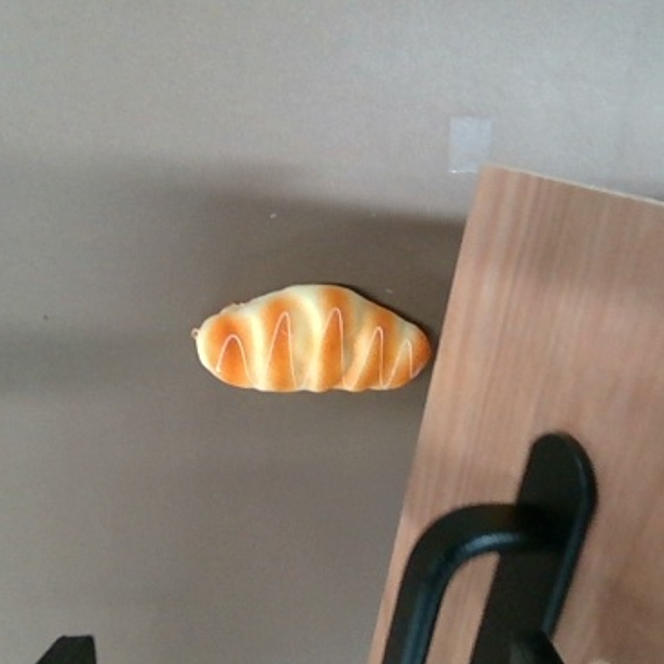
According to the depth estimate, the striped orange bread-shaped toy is thirty-eight centimetres from the camera.
